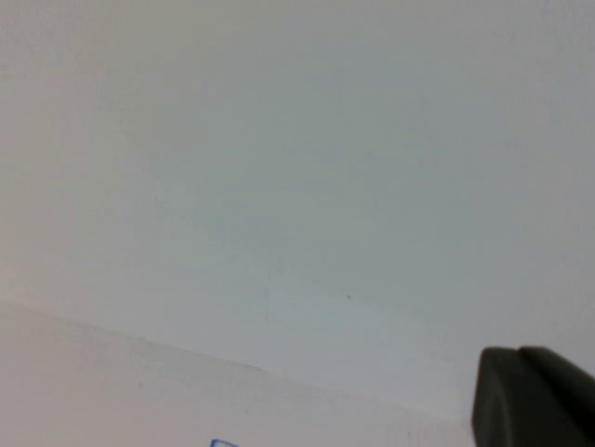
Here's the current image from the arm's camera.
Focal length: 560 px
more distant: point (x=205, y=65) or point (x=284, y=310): point (x=284, y=310)
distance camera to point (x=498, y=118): 460 mm
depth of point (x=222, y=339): 568 mm
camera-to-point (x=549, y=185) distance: 480 mm
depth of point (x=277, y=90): 463 mm
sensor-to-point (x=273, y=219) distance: 511 mm
